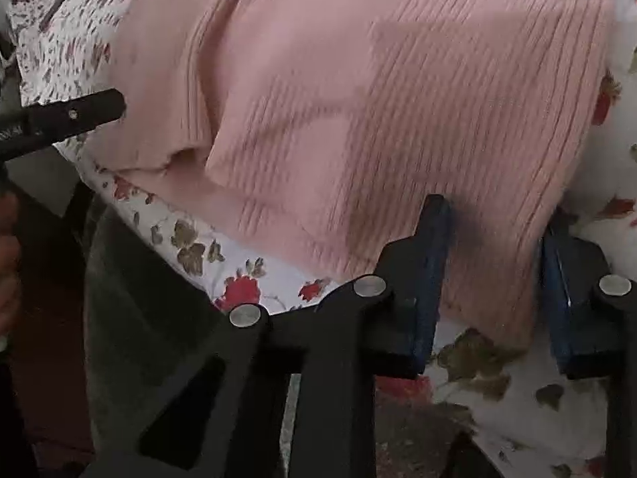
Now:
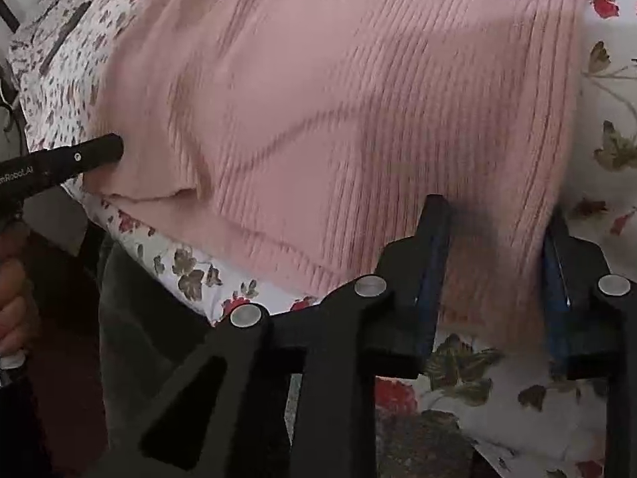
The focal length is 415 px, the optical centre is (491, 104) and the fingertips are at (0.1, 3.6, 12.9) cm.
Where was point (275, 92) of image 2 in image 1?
[293, 61]
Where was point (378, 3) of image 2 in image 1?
out of view
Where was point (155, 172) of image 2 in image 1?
[157, 139]
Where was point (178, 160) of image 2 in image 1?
[182, 128]
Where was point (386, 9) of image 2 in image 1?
out of view
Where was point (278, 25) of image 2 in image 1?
out of view
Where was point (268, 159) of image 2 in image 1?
[277, 134]
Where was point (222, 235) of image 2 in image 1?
[225, 209]
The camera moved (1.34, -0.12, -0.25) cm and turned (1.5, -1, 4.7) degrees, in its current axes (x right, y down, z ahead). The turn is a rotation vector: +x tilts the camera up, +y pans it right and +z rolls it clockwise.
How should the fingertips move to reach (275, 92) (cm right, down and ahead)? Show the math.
Match in image 1: (293, 61)
Lens distortion: too large to triangulate
Depth by eye ≈ 14.4 cm
Right of the camera ≈ -8.3 cm
Down from the camera ≈ -0.5 cm
Offset = (right, down, depth) − fingertips = (-8.3, -0.5, 14.4) − (0.1, 3.6, 12.9) = (-8.4, -4.1, 1.5) cm
Would closing now pinch that exact spot? no
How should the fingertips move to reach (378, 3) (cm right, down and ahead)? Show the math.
Match in image 1: out of view, so can't triangulate
Depth by eye ≈ 14.9 cm
Right of the camera ≈ -4.2 cm
Down from the camera ≈ -3.8 cm
Offset = (right, down, depth) − fingertips = (-4.2, -3.8, 14.9) − (0.1, 3.6, 12.9) = (-4.3, -7.4, 2.0) cm
Would closing now pinch that exact spot? no
